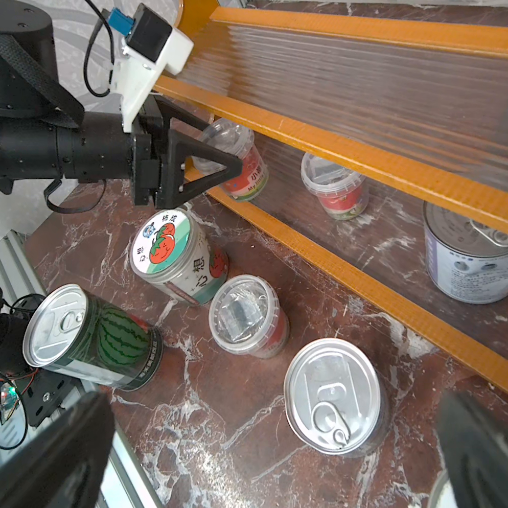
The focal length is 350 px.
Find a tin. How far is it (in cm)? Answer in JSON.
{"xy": [337, 408], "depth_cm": 25.8}
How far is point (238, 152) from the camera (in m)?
0.351
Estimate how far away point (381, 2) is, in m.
0.632
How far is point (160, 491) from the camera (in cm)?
33.1
